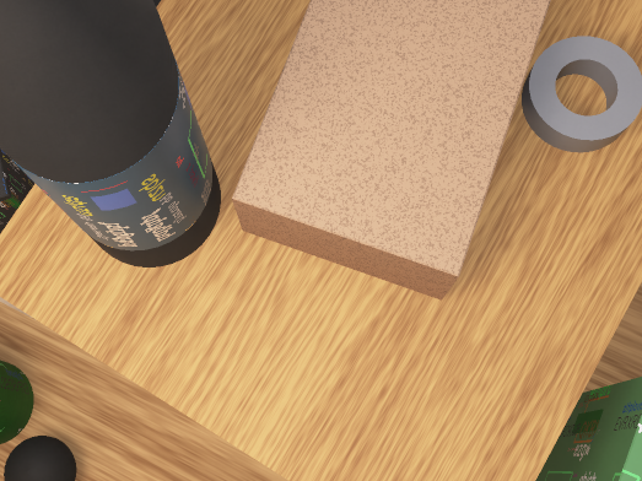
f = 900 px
Determine whether pixel <471, 115> is located at a distance greater than 700 millimeters from the camera. Write 1 for yes and 0 for no.
0
In this picture, how far from the camera is the ball at <39, 471>? No need to be exact.
682 millimeters
Depth to pixel <608, 377>, please. No need to be exact.
756 millimeters
Compute the norm of the vector from pixel <177, 192> to the ball at <39, 471>. No need to be exact.
385 millimeters
Between pixel <420, 279> and pixel <251, 454>, what's the distance? No need to be exact.
123 millimeters
Say whether pixel <177, 192> is located less than 180 millimeters from the camera that shot this. Write 1 for yes and 0 for no.
0
Of pixel <251, 454> and pixel <555, 459>, which one is farther from the camera?
pixel <555, 459>
Give me the depth of pixel <420, 279>. No need to be exact.
444 millimeters
